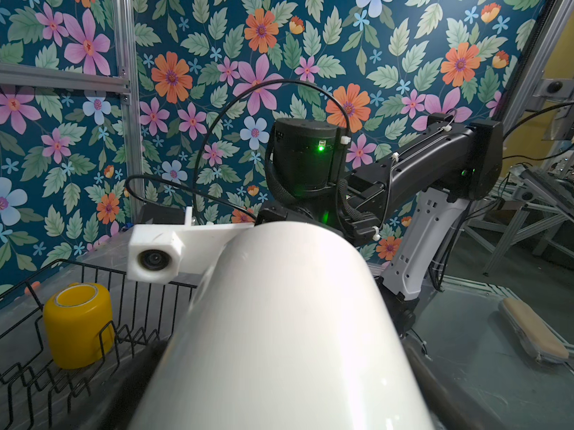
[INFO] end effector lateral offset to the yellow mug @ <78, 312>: 0.29 meters to the left.
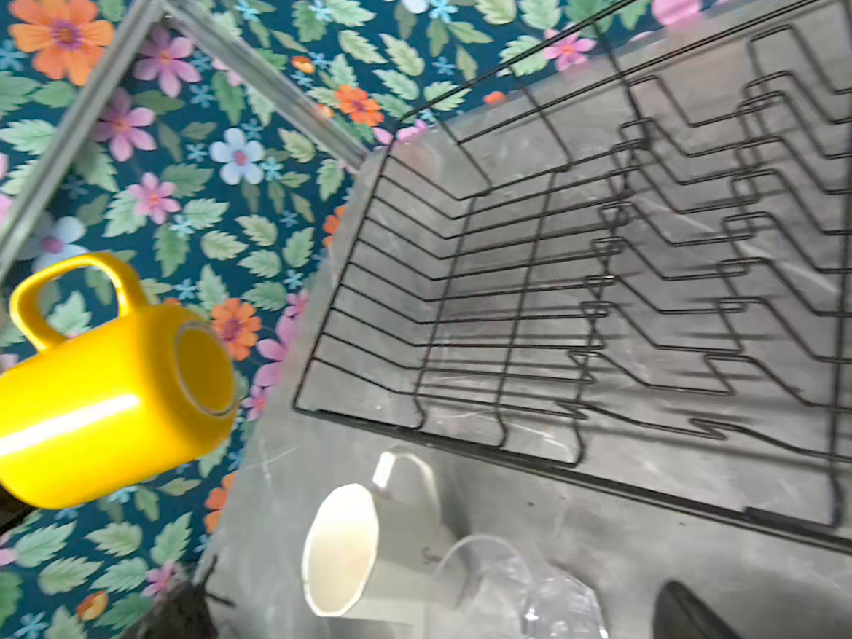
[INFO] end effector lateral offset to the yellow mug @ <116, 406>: 0.14 meters to the left.
